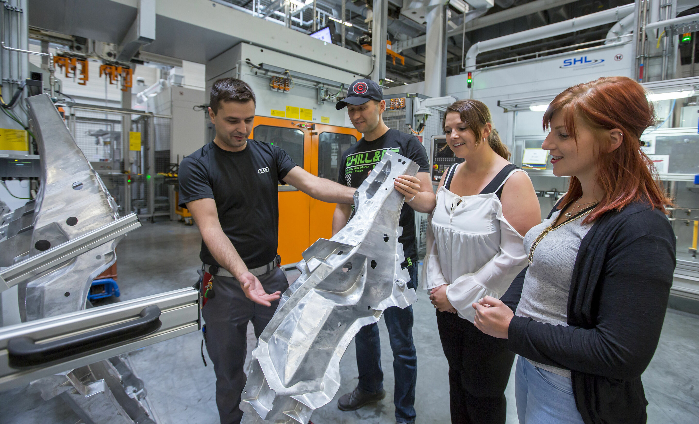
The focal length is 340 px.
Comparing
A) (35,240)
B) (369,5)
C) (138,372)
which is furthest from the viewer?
(369,5)

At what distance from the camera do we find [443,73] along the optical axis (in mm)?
4852

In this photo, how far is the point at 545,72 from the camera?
4.28m

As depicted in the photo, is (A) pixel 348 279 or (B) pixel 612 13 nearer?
(A) pixel 348 279

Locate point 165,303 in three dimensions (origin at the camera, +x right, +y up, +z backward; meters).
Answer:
(-0.36, -0.18, -0.67)

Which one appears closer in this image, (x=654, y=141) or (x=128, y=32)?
(x=128, y=32)

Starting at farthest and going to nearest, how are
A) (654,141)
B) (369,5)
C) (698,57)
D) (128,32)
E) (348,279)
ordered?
(698,57)
(369,5)
(654,141)
(128,32)
(348,279)

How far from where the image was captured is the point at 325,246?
3.08 ft

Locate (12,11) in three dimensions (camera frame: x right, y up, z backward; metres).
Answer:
(-2.28, 1.36, -2.30)

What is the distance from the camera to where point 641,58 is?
363cm

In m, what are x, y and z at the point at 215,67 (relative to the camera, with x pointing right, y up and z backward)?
(-1.42, 1.53, -3.61)

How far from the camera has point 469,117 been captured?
1.23 m

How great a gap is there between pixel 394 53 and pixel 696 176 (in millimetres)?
3485

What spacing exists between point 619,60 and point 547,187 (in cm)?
159

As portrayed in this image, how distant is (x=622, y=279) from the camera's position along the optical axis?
2.15 feet

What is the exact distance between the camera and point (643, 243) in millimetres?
645

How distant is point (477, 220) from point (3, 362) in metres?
1.18

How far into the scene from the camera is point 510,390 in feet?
7.20

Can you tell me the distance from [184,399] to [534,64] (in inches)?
199

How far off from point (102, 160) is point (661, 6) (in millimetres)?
8857

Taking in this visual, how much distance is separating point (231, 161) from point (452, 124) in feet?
3.08

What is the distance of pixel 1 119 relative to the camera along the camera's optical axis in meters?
2.36

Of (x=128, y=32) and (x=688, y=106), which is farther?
(x=688, y=106)
